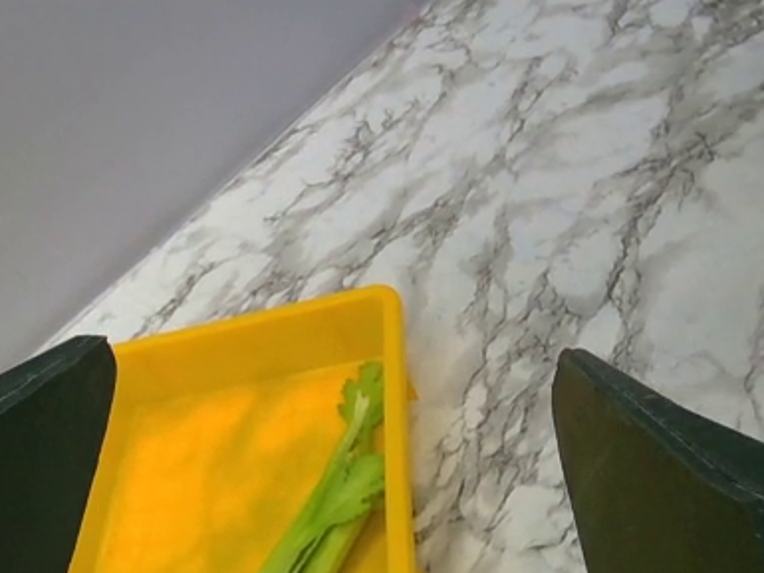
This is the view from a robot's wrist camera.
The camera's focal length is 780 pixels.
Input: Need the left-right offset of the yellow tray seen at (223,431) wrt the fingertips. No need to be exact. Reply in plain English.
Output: The lateral move that lines the hand up with the yellow tray seen at (223,431) is 0.09 metres left.
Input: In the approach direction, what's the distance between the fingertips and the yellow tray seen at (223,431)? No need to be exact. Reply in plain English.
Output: In the pointing direction, the distance still to close between the jaws and the yellow tray seen at (223,431) is 0.19 metres.
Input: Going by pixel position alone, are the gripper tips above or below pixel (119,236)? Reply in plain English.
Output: In the picture, the gripper tips are below pixel (119,236).
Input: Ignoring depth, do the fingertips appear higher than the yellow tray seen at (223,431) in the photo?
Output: Yes.
